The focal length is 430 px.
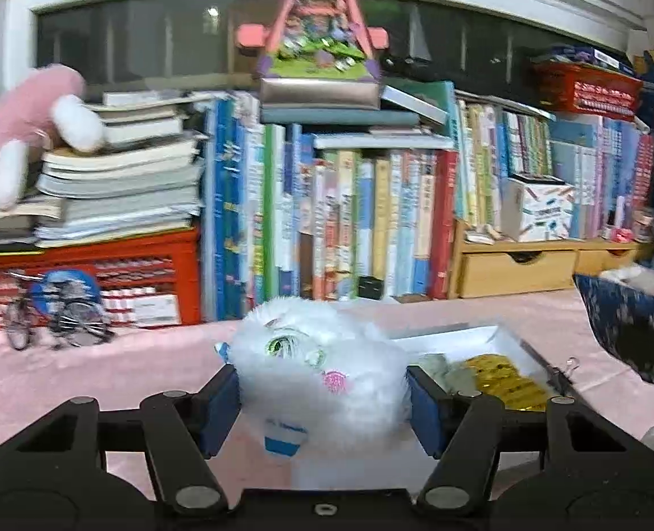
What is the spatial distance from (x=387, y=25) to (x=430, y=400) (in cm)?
76.4

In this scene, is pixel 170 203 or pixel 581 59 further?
pixel 581 59

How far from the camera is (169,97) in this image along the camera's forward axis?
0.460m

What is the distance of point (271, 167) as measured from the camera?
52.9 centimetres

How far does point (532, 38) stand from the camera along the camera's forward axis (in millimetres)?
755

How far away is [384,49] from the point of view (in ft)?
1.944

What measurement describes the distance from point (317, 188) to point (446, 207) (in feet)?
0.620

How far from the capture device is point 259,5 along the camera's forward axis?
25.16 inches

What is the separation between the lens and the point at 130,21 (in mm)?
636

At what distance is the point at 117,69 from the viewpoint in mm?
672

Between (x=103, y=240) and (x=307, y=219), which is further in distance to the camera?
(x=307, y=219)

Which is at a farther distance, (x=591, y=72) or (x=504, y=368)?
(x=591, y=72)

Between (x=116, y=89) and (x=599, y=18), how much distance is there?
1.017 m

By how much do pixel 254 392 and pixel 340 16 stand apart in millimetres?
578

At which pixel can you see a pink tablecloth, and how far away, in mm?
(41, 368), 418 mm

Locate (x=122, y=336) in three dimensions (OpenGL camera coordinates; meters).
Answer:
(-0.261, -0.090, -0.496)

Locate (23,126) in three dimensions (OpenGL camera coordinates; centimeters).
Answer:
(-35.7, 16.5, -39.0)

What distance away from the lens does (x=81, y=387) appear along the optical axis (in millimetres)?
400
